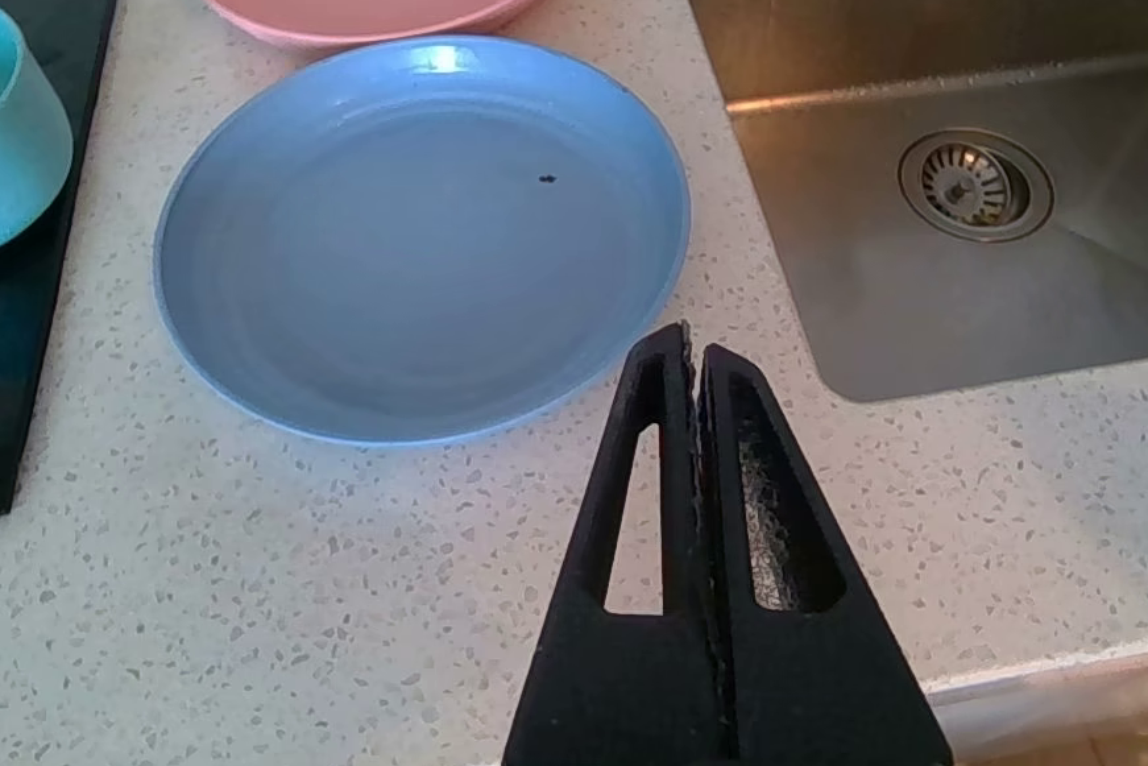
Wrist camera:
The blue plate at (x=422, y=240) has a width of 19.7 cm.
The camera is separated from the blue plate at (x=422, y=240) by 35.0 cm.
